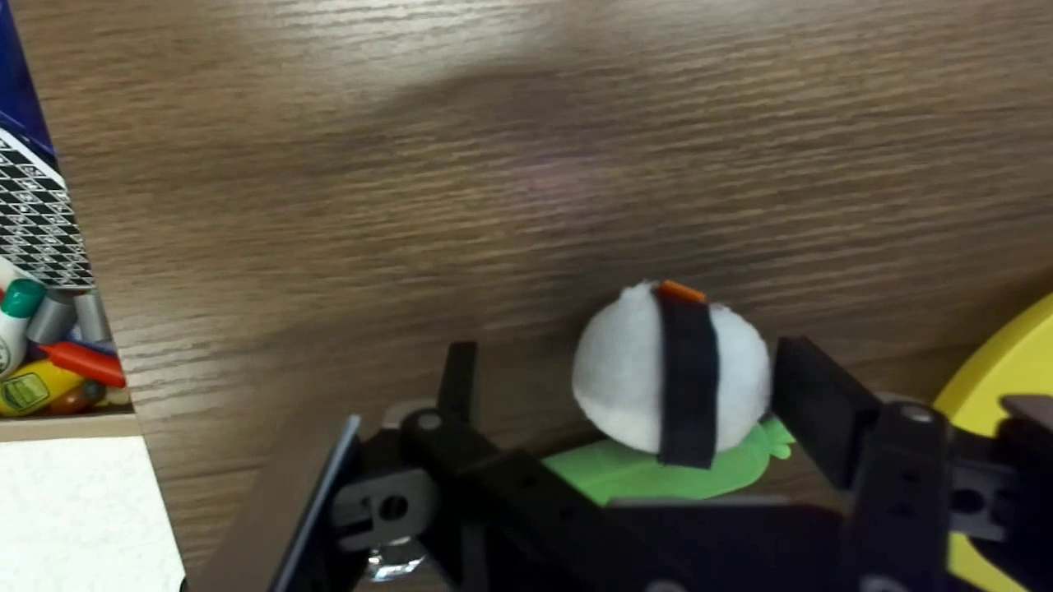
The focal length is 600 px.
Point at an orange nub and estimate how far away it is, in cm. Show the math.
Location: (670, 289)
Opposite edges: (660, 285), (706, 300)
Size in pixels = sqrt((706 - 660)^2 + (300 - 285)^2) = 48 px
Actual size: about 1.2 cm
Distance from the camera = focal length * actual size / size in pixels = 600 * 1.2 / 48 = 15.0 cm
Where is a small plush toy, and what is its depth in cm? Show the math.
Location: (670, 360)
Opposite edges: (586, 329), (759, 419)
Size in pixels = sqrt((759 - 586)^2 + (419 - 329)^2) = 195 px
Actual size: about 4.9 cm
Distance from the camera = focal length * actual size / size in pixels = 600 * 4.9 / 195 = 15.1 cm
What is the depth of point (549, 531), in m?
0.08
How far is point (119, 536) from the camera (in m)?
1.01
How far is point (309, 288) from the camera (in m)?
0.18
